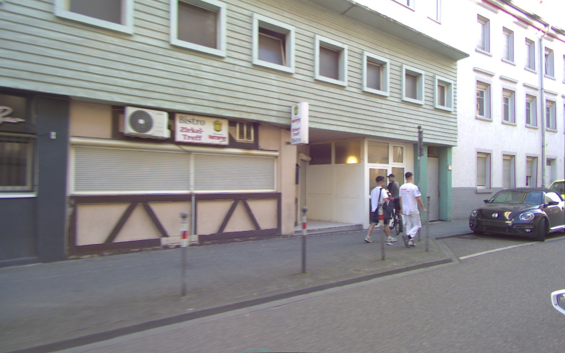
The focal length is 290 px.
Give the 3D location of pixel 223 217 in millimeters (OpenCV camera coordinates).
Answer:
(-1476, 896, 6980)

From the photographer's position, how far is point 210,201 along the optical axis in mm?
6869

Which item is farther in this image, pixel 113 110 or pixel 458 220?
pixel 458 220

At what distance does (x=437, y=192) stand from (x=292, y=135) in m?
7.90

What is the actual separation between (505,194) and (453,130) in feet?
11.4

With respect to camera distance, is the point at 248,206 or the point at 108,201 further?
the point at 248,206

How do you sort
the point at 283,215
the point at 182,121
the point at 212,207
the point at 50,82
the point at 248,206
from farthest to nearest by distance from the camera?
the point at 283,215, the point at 248,206, the point at 212,207, the point at 182,121, the point at 50,82

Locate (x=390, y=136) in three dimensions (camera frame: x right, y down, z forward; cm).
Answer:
(357, -138, 979)

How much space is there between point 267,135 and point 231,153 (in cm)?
111

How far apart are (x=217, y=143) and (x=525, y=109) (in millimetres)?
17442

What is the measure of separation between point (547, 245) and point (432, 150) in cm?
567

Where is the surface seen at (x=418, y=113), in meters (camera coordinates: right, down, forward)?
(4.88, -2.30, 10.60)

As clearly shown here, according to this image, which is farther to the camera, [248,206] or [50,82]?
[248,206]

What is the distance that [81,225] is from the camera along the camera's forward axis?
18.0 feet

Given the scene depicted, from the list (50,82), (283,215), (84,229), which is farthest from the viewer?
(283,215)

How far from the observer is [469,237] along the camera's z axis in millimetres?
8753

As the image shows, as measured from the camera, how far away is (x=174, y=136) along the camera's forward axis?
20.5 feet

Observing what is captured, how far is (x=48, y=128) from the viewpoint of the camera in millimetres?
5209

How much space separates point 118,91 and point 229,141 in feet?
8.25

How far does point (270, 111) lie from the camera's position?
289 inches

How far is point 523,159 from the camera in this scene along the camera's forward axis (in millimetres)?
15370

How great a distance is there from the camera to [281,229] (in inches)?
309

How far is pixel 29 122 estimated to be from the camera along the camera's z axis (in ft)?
16.6
